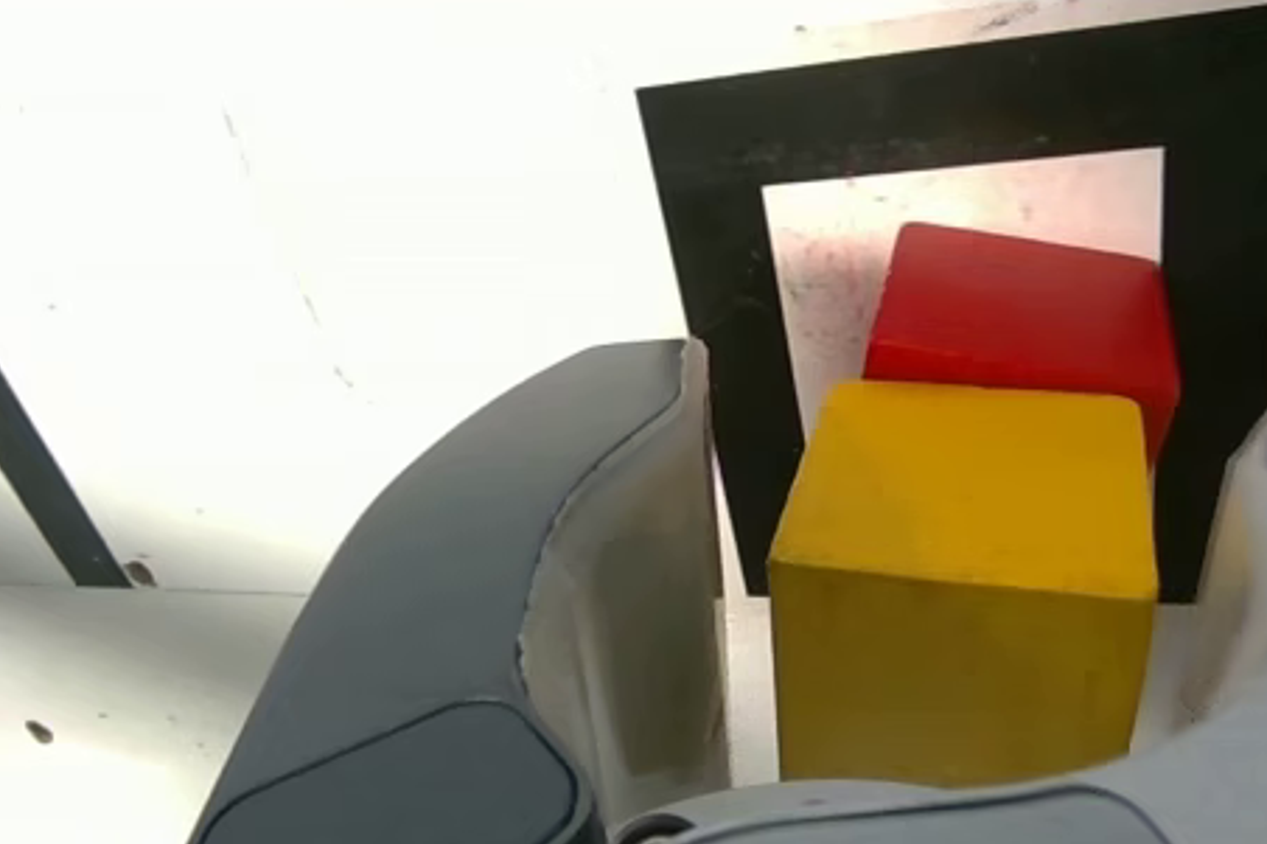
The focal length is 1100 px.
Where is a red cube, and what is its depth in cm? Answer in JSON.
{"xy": [979, 309], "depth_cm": 15.5}
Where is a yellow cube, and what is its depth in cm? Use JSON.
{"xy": [962, 550], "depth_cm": 12.0}
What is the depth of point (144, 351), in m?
0.24
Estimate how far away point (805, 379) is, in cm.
19.9
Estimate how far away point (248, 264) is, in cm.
21.8
